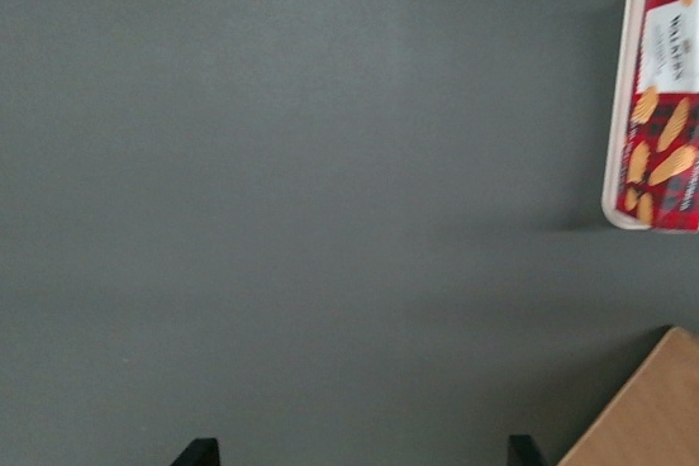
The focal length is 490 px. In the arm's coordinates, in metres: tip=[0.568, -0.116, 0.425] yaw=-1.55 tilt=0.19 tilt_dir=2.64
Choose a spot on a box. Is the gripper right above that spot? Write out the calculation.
Box: pixel (681, 107)
Spot straight below the gripper: (417, 210)
Gap right in the picture ≈ 0.234 m
Gap up in the picture ≈ 0.107 m
Picture right, in the arm's axes = (cos(yaw), sin(yaw)) = (cos(-1.55), sin(-1.55)) = (0.021, -1.000)
Picture up, in the arm's axes = (-sin(yaw), cos(yaw)) = (1.000, 0.021)
Move = gap right × picture right + gap up × picture up = 0.234 × (0.021, -1.000) + 0.107 × (1.000, 0.021) = (0.112, -0.232) m
New position = tip + move = (0.568, -0.116) + (0.112, -0.232) = (0.680, -0.348) m
Distance to move = √(0.112² + (-0.232)²) = 0.258 m
Lined up (within 0.02 m)? 0.258 ≥ 0.02, so no
